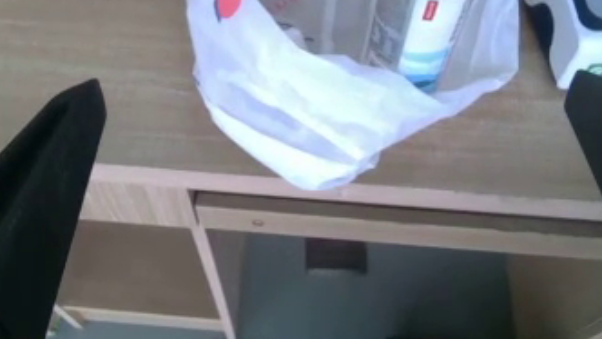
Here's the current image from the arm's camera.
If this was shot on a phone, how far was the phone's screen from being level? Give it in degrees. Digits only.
28
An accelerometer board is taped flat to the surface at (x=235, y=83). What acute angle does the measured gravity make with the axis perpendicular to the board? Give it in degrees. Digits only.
62
